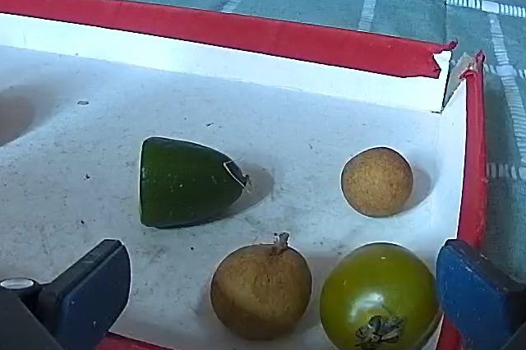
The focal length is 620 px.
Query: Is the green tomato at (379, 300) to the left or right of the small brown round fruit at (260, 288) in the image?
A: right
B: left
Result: A: right
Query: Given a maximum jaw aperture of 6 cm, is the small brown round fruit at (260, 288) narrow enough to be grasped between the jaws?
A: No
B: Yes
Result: B: Yes
